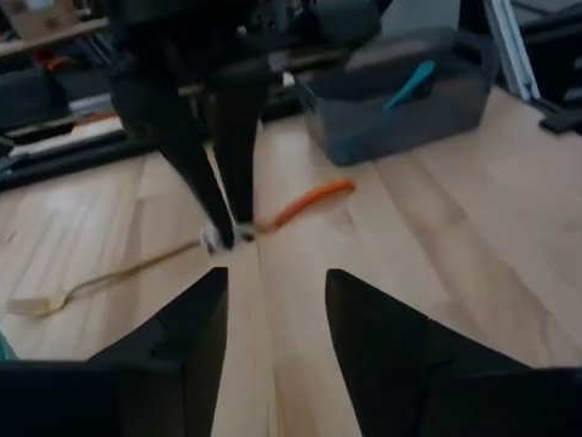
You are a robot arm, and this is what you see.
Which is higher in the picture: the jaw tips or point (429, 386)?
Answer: the jaw tips
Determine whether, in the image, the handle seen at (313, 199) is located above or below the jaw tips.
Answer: above
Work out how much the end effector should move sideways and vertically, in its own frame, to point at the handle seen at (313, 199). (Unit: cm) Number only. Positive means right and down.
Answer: (+5.6, +6.1)
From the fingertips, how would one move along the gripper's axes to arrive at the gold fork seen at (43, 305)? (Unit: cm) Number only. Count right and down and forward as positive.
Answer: (-20.6, +14.5, +22.4)
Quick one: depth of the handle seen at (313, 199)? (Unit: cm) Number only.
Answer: 40.6
